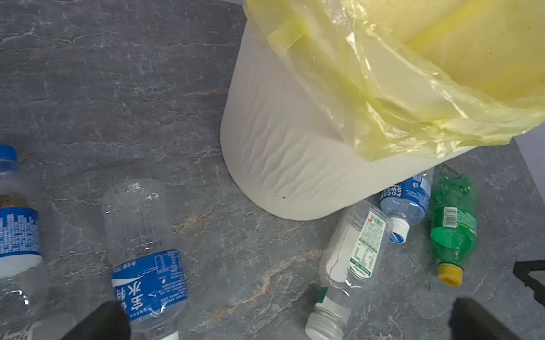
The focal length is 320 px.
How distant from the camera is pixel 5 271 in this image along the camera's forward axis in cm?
28.1

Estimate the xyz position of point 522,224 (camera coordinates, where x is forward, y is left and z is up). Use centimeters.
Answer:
(59.7, -46.2, -9.3)

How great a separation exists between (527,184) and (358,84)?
664 millimetres

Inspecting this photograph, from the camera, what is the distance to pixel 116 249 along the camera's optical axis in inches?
12.58

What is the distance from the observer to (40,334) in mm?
280

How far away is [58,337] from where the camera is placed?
0.281 metres

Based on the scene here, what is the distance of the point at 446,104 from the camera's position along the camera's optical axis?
173 millimetres

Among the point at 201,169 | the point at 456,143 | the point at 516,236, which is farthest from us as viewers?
the point at 516,236

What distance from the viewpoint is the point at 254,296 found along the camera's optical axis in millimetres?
396

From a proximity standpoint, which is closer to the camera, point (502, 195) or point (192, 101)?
point (192, 101)

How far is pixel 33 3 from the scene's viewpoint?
1.413 feet

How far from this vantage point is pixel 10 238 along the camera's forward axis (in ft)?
0.955

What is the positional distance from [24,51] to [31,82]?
46 millimetres

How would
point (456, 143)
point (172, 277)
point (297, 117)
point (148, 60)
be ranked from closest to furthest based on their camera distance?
point (456, 143) → point (297, 117) → point (172, 277) → point (148, 60)

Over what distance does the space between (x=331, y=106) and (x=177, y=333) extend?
249mm

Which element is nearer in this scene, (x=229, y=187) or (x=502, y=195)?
(x=229, y=187)

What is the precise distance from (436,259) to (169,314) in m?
0.394

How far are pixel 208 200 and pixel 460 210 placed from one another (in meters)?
0.363

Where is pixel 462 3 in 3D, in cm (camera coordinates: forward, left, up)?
(33.5, -21.0, 17.2)

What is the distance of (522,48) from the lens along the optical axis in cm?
28.5

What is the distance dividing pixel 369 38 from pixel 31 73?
421 millimetres

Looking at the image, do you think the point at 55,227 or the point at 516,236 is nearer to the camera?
the point at 55,227

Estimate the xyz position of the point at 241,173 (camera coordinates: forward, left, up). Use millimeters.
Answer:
(403, 36, -2)
